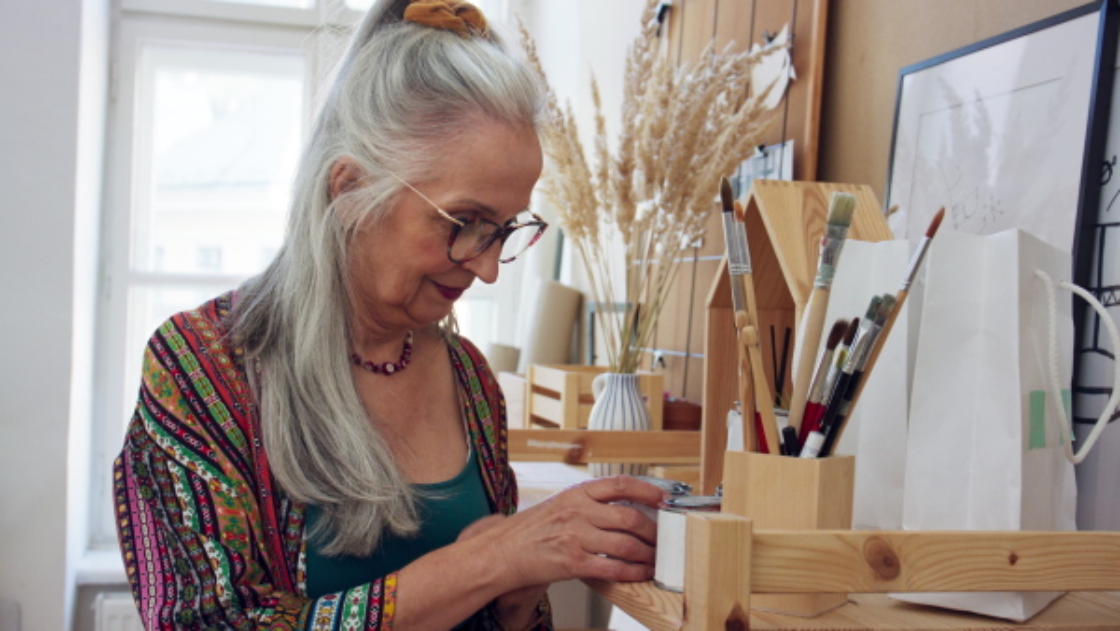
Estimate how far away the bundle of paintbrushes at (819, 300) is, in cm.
82.9
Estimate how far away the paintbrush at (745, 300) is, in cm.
83.6
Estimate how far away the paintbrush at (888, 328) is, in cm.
79.7
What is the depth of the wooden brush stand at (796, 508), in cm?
81.2
